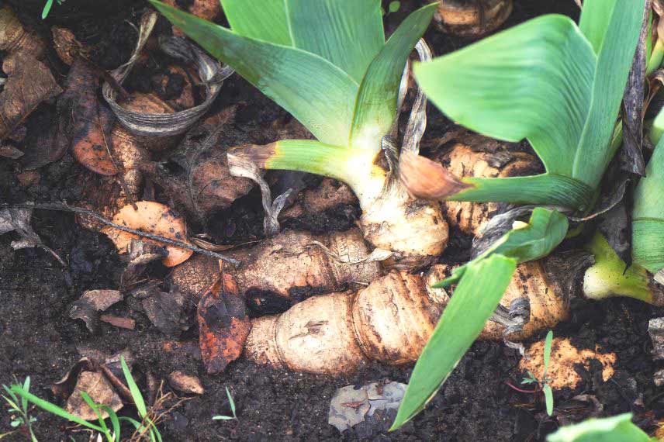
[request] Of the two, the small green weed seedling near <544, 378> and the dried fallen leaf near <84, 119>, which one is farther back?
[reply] The dried fallen leaf
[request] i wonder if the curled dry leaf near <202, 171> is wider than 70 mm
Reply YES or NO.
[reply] NO
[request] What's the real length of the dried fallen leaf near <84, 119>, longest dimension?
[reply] Around 48 mm
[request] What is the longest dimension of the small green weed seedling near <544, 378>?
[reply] Around 29 mm
